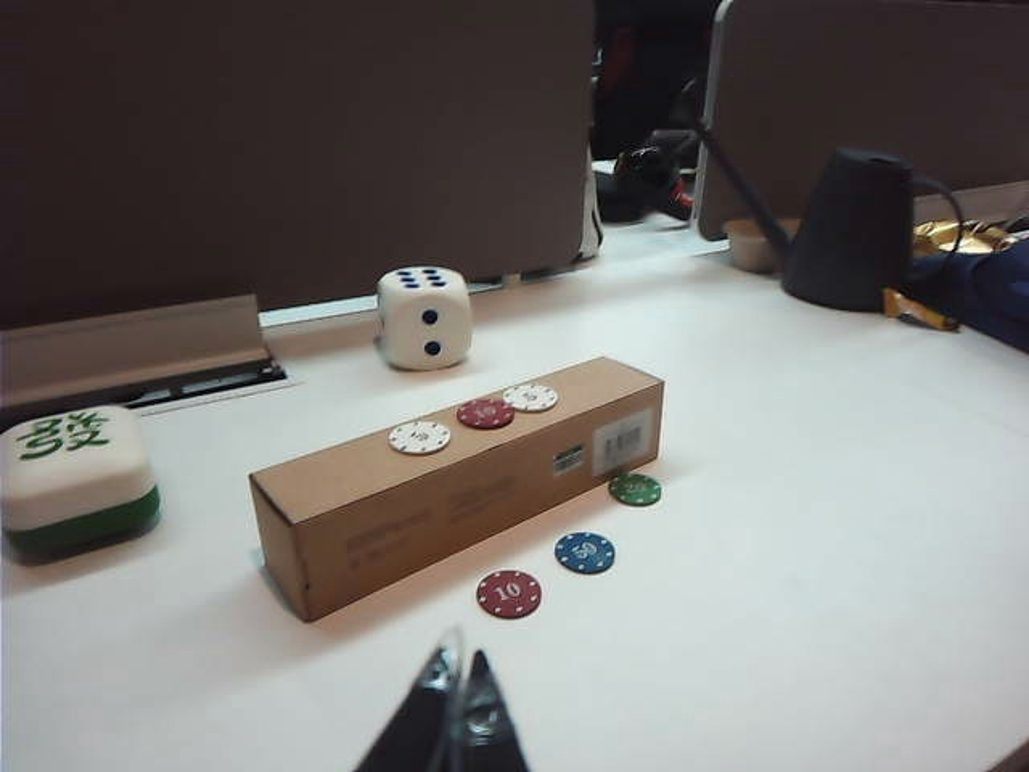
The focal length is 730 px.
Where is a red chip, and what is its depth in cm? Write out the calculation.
Location: (508, 594)
Opposite edges: (478, 594), (541, 594)
Apparent size = 541 - 478 = 63 px
Actual size ≈ 3.7 cm
Distance from the camera = focal length * actual size / apparent size = 730 * 3.7 / 63 = 42.9 cm
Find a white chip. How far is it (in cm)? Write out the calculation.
Location: (420, 438)
Opposite edges: (388, 438), (449, 438)
Apparent size = 449 - 388 = 61 px
Actual size ≈ 3.8 cm
Distance from the camera = focal length * actual size / apparent size = 730 * 3.8 / 61 = 45.5 cm
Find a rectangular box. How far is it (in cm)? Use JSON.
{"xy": [356, 515], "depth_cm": 40.2}
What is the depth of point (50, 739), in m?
0.338
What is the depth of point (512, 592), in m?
0.428
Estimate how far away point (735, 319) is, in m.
0.838
